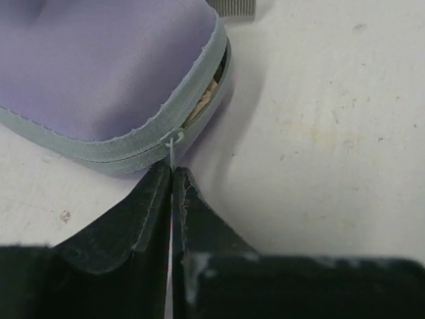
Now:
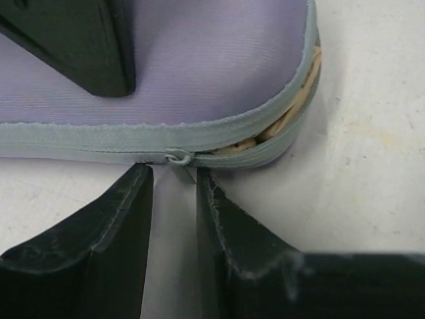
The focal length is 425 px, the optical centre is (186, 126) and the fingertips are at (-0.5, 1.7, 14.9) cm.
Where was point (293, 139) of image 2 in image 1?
[230, 142]
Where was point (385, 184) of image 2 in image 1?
[314, 174]
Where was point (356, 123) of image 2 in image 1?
[290, 121]
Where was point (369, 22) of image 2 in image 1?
[302, 28]
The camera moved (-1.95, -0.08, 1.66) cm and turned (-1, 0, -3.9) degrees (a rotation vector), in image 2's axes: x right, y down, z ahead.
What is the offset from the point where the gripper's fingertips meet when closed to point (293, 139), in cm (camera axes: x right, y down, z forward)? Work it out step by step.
Match in image 1: (230, 142)
Lens distortion: small
Without the rotation = (230, 142) rotated by (1, 0, 3.9) degrees = (229, 138)
Parallax in x = 229 − 293 = -64 px
Pixels from centre = 229 − 186 = 43 px
Depth = (focal length × move right − pixels from centre × move ahead) / parallax = (425 × (-1.95) − 43 × 1.66) / (-64) = (-828.75 − 71.38) / (-64) = -900.13 / (-64) = 14.1 cm
Right of the camera = (x − centre x) × depth / focal length = (293 − 186) × 14.1 / 425 = 3.5 cm
Down from the camera = (y − centre y) × depth / focal length = (139 − 126) × 14.1 / 425 = 0.4 cm
From the fingertips = (right, down, depth) − fingertips = (3.5, 0.4, 14.1) − (-0.5, 1.7, 14.9) = (4.0, -1.3, -0.8) cm
If I closed now, would that point be between the fingertips? maybe
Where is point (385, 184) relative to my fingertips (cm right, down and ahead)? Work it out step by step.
Match in image 1: (314, 174)
Lens distortion: small
Without the rotation = (314, 174) rotated by (1, 0, 3.9) degrees = (310, 175)
Parallax in x = 310 − 385 = -75 px
Pixels from centre = 310 − 186 = 124 px
Depth = (focal length × move right − pixels from centre × move ahead) / parallax = (425 × (-1.95) − 124 × 1.66) / (-75) = (-828.75 − 205.84) / (-75) = -1034.59 / (-75) = 13.8 cm
Right of the camera = (x − centre x) × depth / focal length = (385 − 186) × 13.8 / 425 = 6.5 cm
Down from the camera = (y − centre y) × depth / focal length = (184 − 126) × 13.8 / 425 = 1.9 cm
From the fingertips = (right, down, depth) − fingertips = (6.5, 1.9, 13.8) − (-0.5, 1.7, 14.9) = (7.0, 0.2, -1.1) cm
If I closed now, would that point be between the fingertips? no
